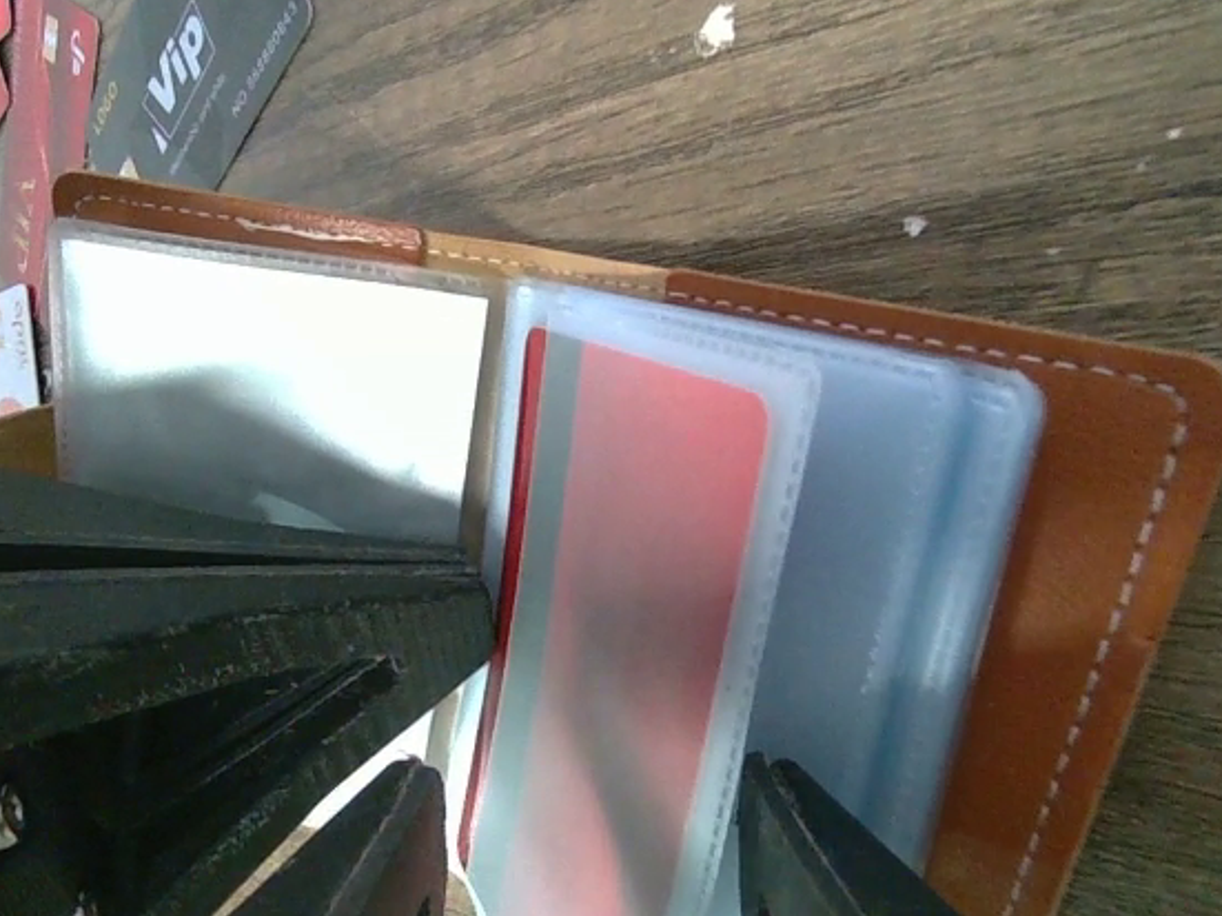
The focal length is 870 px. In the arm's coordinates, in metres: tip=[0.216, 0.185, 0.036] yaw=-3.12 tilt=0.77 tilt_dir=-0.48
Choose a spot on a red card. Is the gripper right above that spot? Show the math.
Red card: at (56, 34)
Going straight down, the gripper lands at: (626, 792)
Gap right in the image ~ -0.195 m
Gap up in the image ~ 0.142 m
Image right, in the arm's axes = (cos(yaw), sin(yaw)) = (cos(-3.12), sin(-3.12)) = (-1.000, -0.022)
Image up, in the arm's axes = (-sin(yaw), cos(yaw)) = (0.022, -1.000)
Move = gap right * image right + gap up * image up = -0.195 * (-1.000, -0.022) + 0.142 * (0.022, -1.000) = (0.198, -0.138) m
Goal = tip + move = (0.216, 0.185) + (0.198, -0.138) = (0.414, 0.047) m
Length of the move = sqrt(0.198**2 + (-0.138)**2) = 0.241 m
Lined up (within 0.02 m)? 0.241 >= 0.02, so no
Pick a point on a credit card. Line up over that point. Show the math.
Credit card: at (205, 49)
Going straight down, the gripper lands at: (626, 792)
Gap right in the image ~ -0.119 m
Gap up in the image ~ 0.119 m
Image right, in the arm's axes = (cos(yaw), sin(yaw)) = (cos(-3.12), sin(-3.12)) = (-1.000, -0.022)
Image up, in the arm's axes = (-sin(yaw), cos(yaw)) = (0.022, -1.000)
Move = gap right * image right + gap up * image up = -0.119 * (-1.000, -0.022) + 0.119 * (0.022, -1.000) = (0.122, -0.116) m
Goal = tip + move = (0.216, 0.185) + (0.122, -0.116) = (0.338, 0.069) m
Length of the move = sqrt(0.122**2 + (-0.116)**2) = 0.168 m
Lined up before the move (within 0.02 m)? 0.168 >= 0.02, so no
